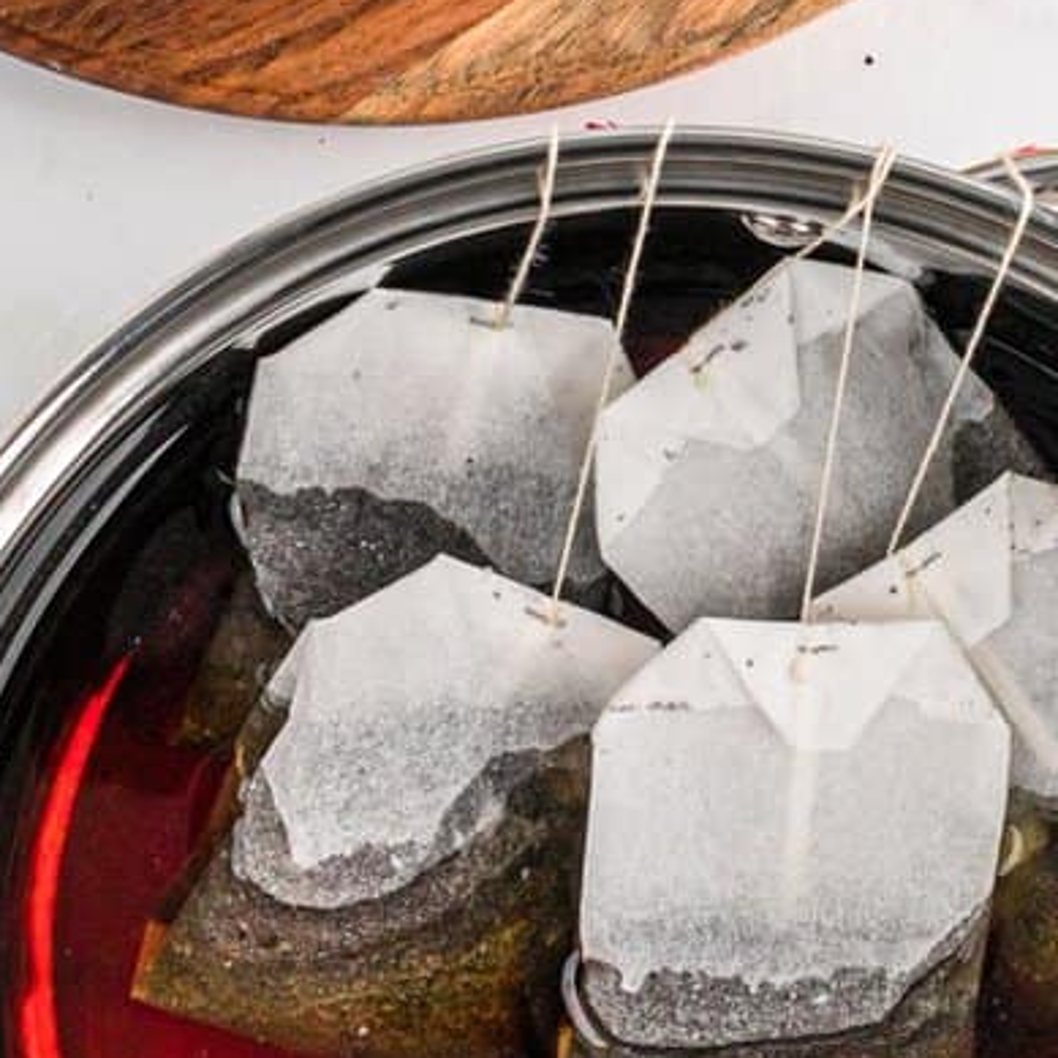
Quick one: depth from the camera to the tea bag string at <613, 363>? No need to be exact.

55cm

